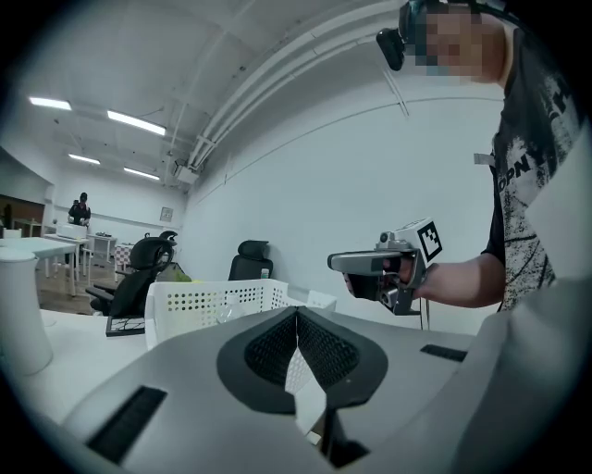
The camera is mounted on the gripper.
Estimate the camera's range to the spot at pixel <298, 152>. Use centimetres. Close to 117 centimetres.
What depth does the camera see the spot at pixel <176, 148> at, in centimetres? It's 259 centimetres away.
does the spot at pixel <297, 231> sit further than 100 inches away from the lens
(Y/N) N
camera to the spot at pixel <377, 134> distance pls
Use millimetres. That's 729 millimetres.
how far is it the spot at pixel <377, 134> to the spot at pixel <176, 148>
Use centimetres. Close to 440 centimetres.
